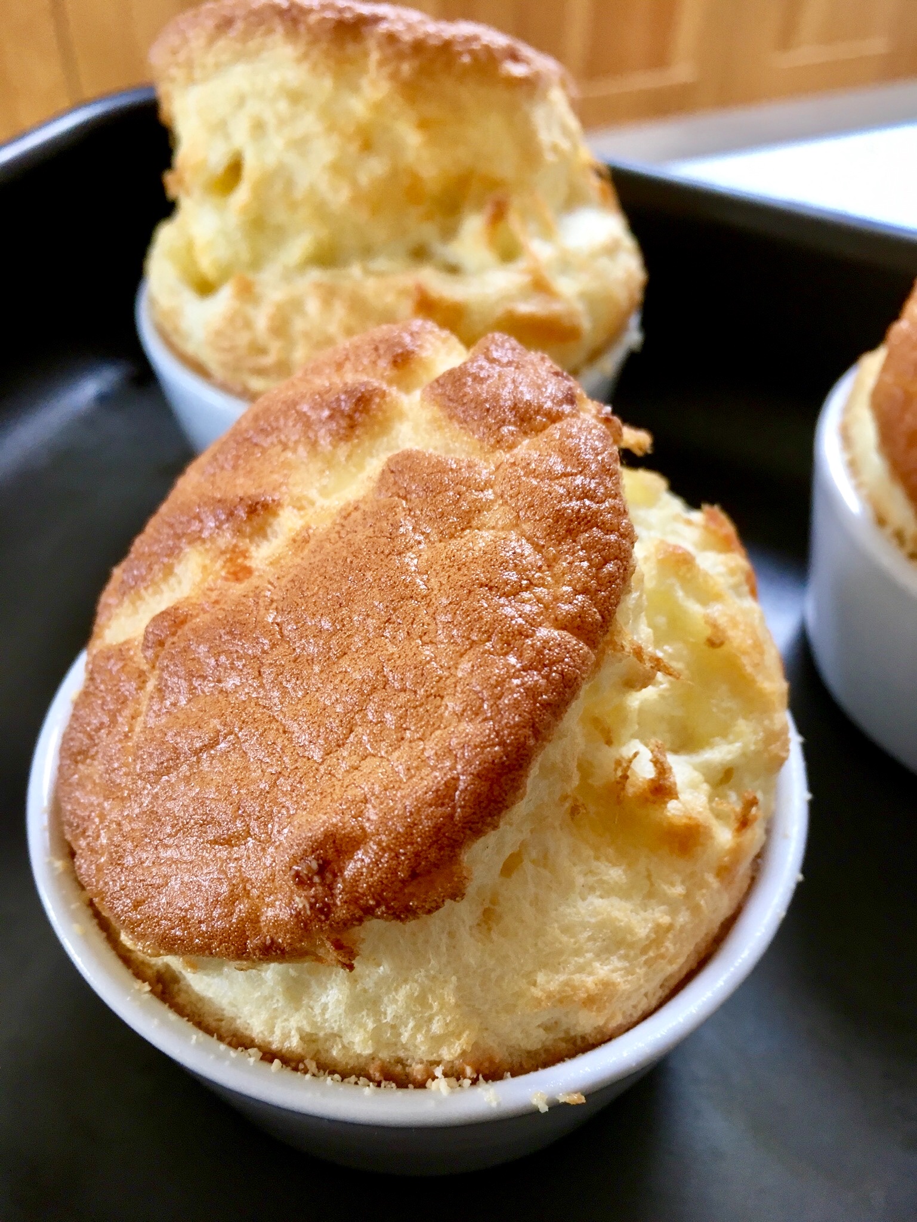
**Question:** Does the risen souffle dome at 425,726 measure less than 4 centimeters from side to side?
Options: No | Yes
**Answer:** No

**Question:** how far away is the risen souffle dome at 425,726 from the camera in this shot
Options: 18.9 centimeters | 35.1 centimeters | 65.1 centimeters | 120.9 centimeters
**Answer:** 18.9 centimeters

